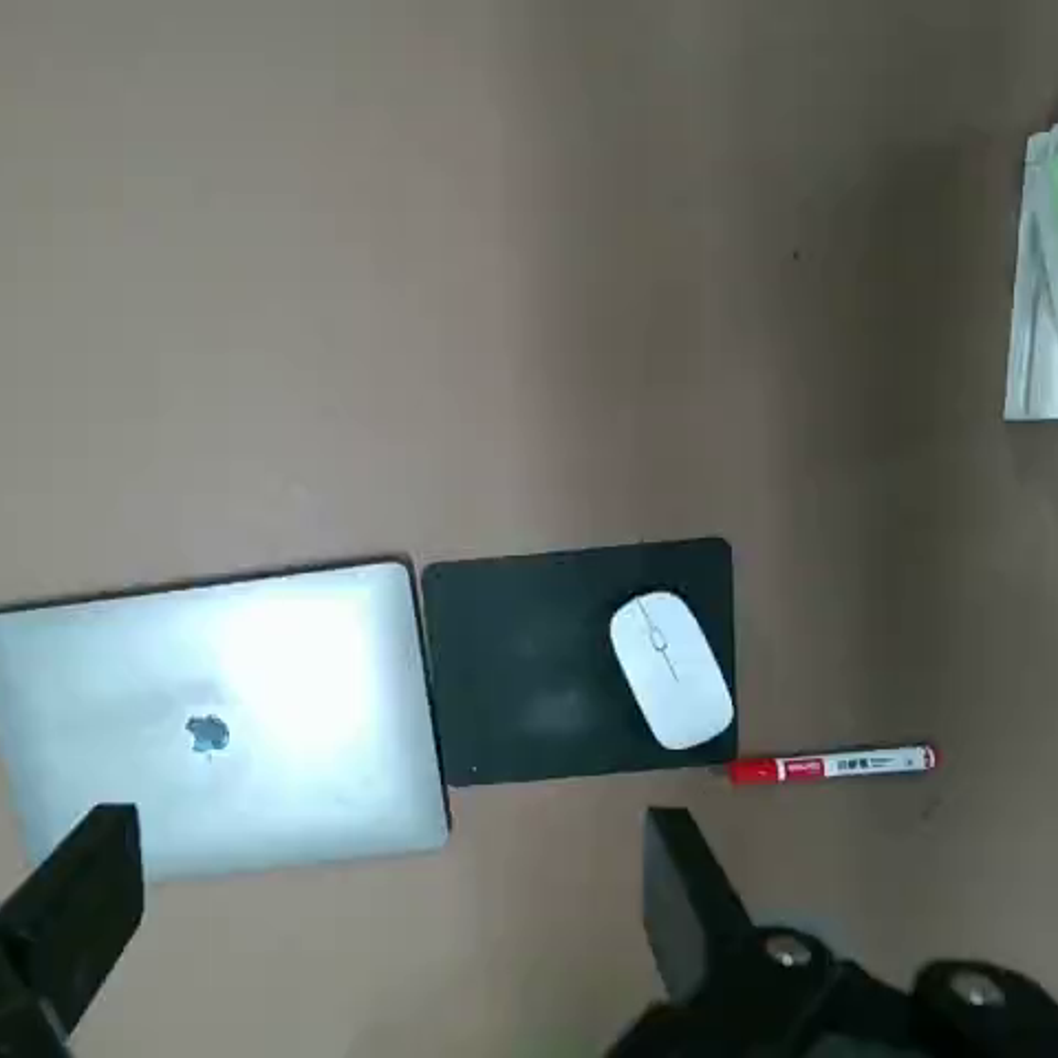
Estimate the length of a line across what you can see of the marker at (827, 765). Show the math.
Real span ≈ 14.2 cm
Opposite edges: (730, 774), (934, 756)
Span in the image = √((934 - 730)² + (774 - 756)²) = 205 px
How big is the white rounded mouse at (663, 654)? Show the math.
Real span ≈ 11.1 cm
Opposite edges: (637, 597), (705, 741)
Span in the image = √((705 - 637)² + (741 - 597)²) = 159 px
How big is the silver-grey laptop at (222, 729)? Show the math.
Real span ≈ 29.9 cm
Opposite edges: (6, 758), (428, 702)
Span in the image = √((428 - 6)² + (758 - 702)²) = 426 px
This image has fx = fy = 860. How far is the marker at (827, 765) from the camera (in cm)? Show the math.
Depth = focal length · real span / span in the image = 860 · 14.2 / 205 = 59.6 cm
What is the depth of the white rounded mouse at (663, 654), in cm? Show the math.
Depth = focal length · real span / span in the image = 860 · 11.1 / 159 = 60.0 cm
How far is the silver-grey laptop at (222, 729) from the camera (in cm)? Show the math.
Depth = focal length · real span / span in the image = 860 · 29.9 / 426 = 60.4 cm
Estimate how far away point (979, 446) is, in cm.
55.4
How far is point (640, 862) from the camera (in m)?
0.616
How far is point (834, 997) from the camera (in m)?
0.089
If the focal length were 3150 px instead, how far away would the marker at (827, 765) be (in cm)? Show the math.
Depth = focal length · real span / span in the image = 3150 · 14.2 / 205 = 218.2 cm
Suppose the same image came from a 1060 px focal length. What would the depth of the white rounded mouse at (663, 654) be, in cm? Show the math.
Depth = focal length · real span / span in the image = 1060 · 11.1 / 159 = 74.0 cm
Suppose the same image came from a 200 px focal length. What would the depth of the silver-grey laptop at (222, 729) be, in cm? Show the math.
Depth = focal length · real span / span in the image = 200 · 29.9 / 426 = 14.0 cm
